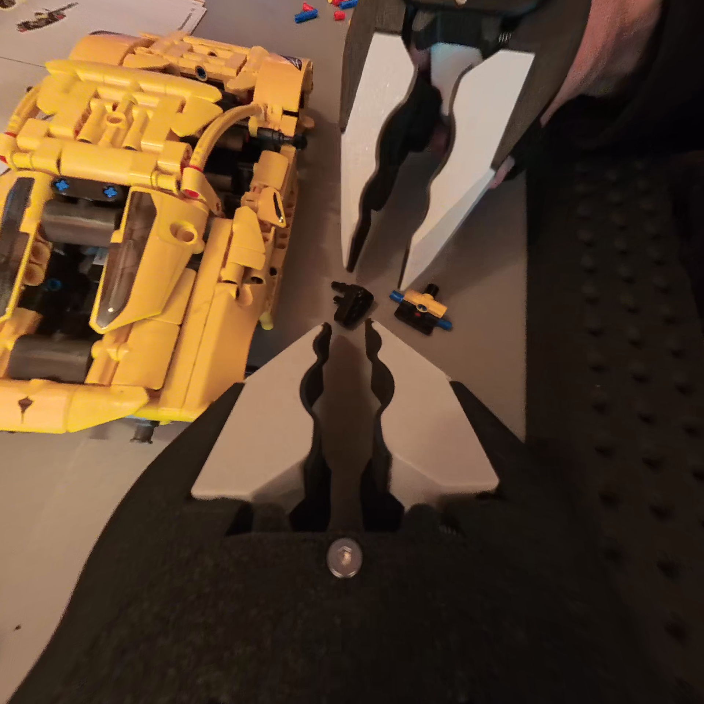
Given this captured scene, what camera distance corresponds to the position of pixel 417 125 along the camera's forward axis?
157mm

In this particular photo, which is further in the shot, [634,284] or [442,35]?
[634,284]

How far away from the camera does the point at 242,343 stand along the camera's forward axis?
0.116 m

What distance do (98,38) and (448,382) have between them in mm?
256

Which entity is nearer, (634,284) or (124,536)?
(124,536)

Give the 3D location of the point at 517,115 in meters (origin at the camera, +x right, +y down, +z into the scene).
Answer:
(0.067, -0.095, 0.119)

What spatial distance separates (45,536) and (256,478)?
12.6 centimetres

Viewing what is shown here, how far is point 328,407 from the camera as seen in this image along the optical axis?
0.502ft

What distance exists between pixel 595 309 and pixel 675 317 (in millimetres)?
51

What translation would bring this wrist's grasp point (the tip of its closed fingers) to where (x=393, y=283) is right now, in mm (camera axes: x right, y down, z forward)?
(26, -28, 31)

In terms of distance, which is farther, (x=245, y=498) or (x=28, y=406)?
(x=28, y=406)

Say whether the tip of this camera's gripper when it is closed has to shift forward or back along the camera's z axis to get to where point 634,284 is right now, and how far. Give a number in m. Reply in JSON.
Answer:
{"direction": "forward", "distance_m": 0.027}

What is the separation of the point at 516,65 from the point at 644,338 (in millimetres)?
154

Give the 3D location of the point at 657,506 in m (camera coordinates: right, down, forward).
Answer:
(0.139, 0.070, 0.134)

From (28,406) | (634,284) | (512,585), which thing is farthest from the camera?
(634,284)

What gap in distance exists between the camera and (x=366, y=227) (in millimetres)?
158

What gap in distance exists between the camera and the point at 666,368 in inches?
6.32

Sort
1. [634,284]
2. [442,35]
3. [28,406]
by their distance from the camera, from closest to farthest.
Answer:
[28,406] → [442,35] → [634,284]

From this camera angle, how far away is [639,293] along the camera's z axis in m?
0.177

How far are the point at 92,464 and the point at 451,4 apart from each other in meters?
0.244

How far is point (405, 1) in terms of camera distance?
12.6 centimetres

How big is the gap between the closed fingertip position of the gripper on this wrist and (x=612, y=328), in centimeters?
14.7

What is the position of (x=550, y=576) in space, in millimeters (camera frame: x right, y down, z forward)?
(34, 39, 51)

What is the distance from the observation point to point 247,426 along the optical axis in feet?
0.258

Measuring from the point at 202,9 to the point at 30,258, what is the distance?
1.009ft

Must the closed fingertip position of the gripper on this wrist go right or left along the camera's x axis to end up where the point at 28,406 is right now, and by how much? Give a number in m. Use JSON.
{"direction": "left", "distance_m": 0.098}

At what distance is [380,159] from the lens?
0.143m
